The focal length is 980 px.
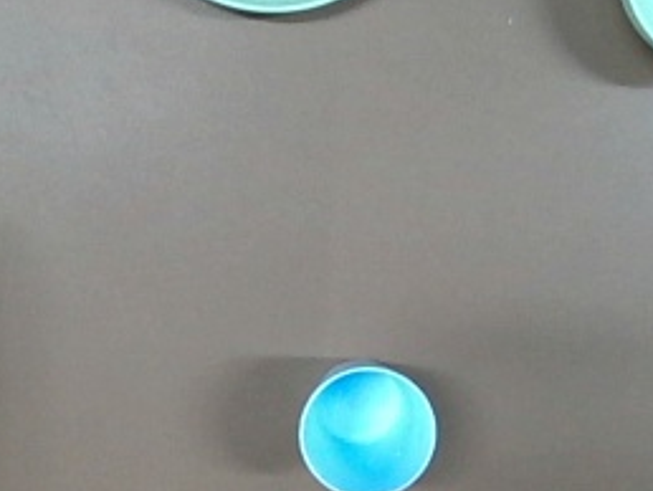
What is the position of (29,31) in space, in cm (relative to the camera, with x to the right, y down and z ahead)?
(-18.2, -12.9, 60.6)

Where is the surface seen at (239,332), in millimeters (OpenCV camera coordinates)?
(-57, 57, 627)

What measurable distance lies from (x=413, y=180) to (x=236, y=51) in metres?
0.13

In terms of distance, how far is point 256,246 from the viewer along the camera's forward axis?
624 millimetres

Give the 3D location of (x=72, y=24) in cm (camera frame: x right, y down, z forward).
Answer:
(-15.6, -13.3, 60.7)

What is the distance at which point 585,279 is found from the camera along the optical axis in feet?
2.09

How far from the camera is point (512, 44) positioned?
0.62 metres

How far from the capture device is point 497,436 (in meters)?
0.64

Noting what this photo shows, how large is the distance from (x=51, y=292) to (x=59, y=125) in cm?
10.4

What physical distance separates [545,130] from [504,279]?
94 millimetres

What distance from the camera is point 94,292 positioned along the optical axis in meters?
0.62

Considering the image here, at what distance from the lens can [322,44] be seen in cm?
61.8

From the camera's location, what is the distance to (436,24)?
0.62 meters

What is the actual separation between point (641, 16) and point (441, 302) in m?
0.20

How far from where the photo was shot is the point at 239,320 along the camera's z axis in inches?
24.65

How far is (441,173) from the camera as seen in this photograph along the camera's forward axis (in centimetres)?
62.8

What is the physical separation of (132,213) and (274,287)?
0.329ft

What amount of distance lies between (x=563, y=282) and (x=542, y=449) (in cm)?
10.9
